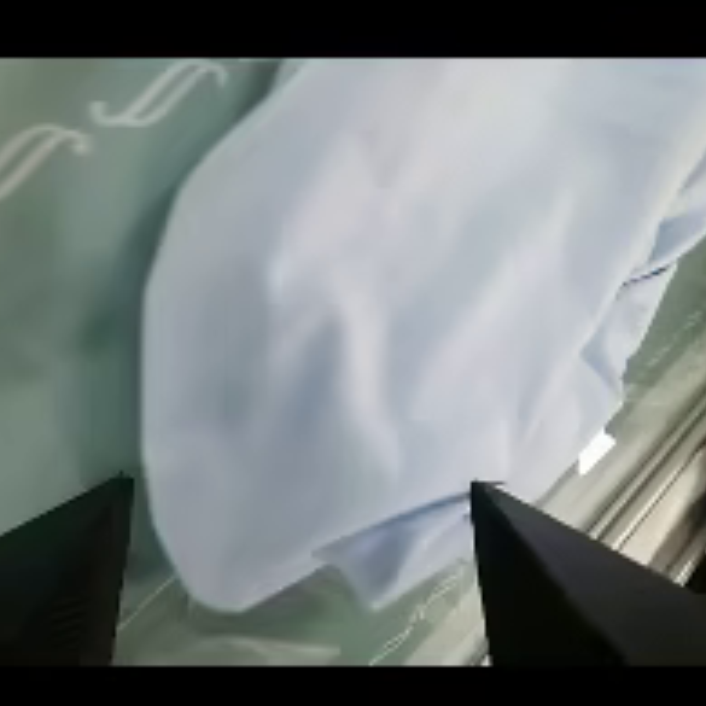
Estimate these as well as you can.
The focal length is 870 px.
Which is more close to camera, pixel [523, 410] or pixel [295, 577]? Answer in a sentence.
Comparing pixel [523, 410] and pixel [295, 577], the smaller distance from the camera belongs to pixel [295, 577].
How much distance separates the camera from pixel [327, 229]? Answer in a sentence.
The estimated depth of pixel [327, 229] from the camera is 22.6 cm.
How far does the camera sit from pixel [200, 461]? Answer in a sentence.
The distance between the lens and pixel [200, 461] is 21.5 cm.
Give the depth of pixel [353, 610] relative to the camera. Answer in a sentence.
The camera's distance to pixel [353, 610] comes out to 29.4 cm.
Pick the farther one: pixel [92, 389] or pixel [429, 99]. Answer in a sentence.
Of pixel [92, 389] and pixel [429, 99], the more remote from the camera is pixel [429, 99].
